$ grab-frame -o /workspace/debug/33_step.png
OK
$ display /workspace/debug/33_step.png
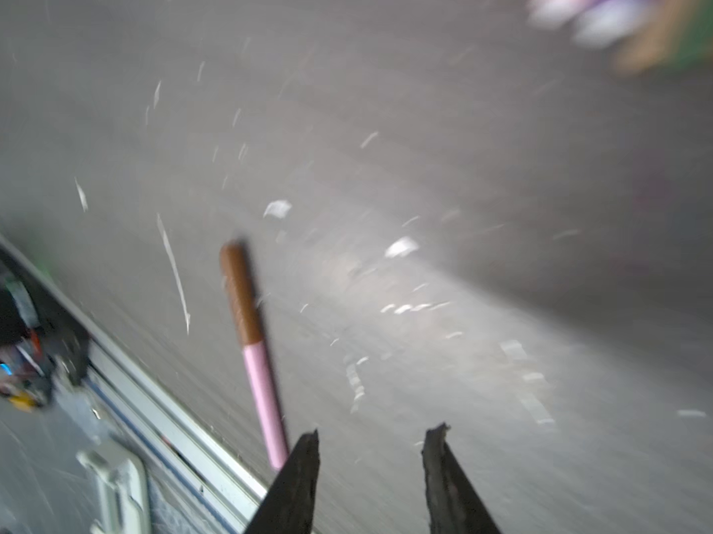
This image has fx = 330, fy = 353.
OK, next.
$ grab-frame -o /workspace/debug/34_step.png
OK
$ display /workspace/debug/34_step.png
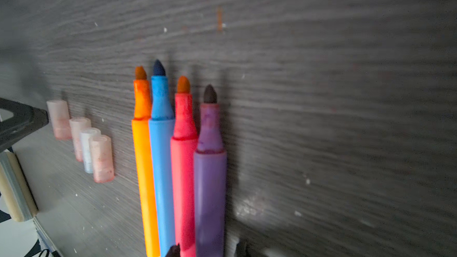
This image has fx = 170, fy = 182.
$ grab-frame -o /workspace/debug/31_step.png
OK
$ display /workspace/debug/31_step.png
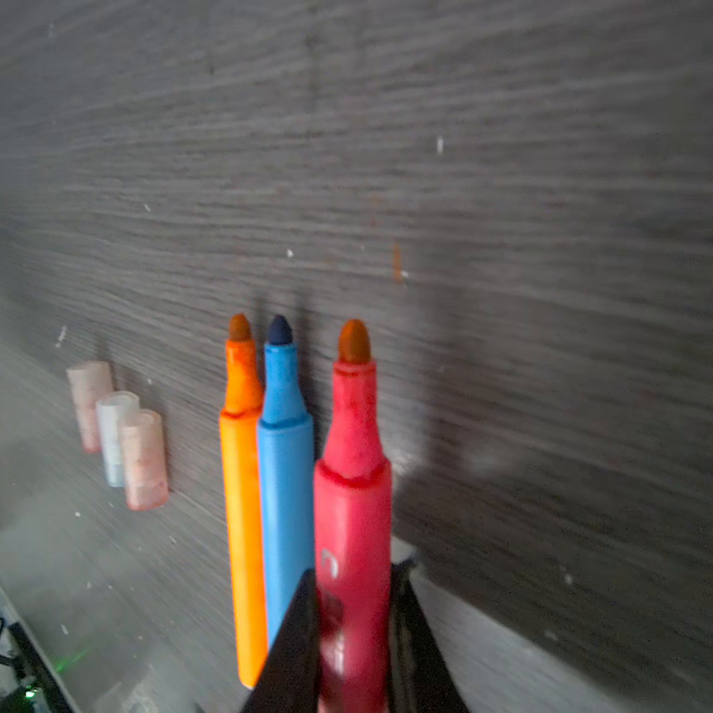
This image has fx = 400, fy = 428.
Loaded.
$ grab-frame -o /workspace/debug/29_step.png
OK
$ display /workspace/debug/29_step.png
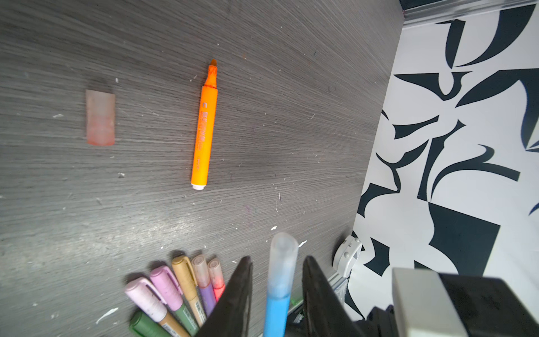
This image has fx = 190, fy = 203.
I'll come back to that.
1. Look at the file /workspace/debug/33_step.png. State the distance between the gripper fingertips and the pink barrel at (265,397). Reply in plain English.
Measured from the fingertips, the pink barrel at (265,397) is 13.3 centimeters away.
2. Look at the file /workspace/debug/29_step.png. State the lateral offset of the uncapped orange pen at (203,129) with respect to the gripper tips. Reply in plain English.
The lateral shift required before the jaws line up with the uncapped orange pen at (203,129) is 7.0 centimeters to the left.
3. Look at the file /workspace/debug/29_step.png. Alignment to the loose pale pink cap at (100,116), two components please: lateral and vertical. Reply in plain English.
For the TCP to aim directly at the loose pale pink cap at (100,116), the required in-plane correction is 12.2 centimeters to the left and 5.4 centimeters up.
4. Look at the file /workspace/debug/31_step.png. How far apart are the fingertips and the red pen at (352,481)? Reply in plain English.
The gap between the jaw tips and the red pen at (352,481) is about 3.9 centimeters.
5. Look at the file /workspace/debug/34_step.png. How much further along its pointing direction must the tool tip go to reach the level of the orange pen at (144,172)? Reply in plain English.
Moving straight along its axis, the tool tip reaches the level of the orange pen at (144,172) after 2.7 centimeters.
